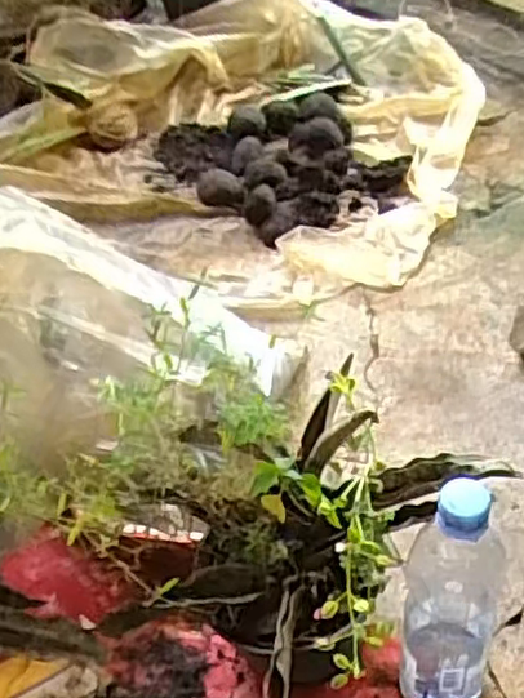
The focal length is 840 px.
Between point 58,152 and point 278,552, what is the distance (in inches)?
31.98

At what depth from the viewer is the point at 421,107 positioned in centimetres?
129.8

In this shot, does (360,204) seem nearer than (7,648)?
No

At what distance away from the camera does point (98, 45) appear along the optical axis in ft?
4.15

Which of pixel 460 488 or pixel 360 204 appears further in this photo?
pixel 360 204

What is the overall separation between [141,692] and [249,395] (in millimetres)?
302

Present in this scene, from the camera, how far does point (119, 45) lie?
50.29 inches

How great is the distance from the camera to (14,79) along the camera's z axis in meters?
1.24

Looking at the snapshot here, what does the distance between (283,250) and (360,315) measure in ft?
0.43

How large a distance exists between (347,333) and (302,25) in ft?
2.11

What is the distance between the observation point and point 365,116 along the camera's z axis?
1.29m

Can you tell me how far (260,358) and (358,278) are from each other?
20.7cm

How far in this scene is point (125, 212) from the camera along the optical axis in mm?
1159

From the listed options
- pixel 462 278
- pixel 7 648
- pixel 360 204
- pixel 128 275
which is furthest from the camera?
pixel 360 204

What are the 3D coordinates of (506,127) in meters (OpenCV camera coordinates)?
(0.358, -0.317, 1.251)

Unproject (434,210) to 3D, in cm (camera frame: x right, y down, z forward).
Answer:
(22.6, -17.6, 111.5)

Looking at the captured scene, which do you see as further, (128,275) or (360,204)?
(360,204)

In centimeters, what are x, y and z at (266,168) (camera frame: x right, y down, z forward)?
(1.1, -22.9, 115.7)

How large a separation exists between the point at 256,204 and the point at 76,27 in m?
0.35

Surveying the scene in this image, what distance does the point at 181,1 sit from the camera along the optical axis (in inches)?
57.16

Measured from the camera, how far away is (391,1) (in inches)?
62.66

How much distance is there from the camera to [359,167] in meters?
1.20

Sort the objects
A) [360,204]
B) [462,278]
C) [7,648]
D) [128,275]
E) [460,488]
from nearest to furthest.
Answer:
1. [460,488]
2. [7,648]
3. [128,275]
4. [462,278]
5. [360,204]
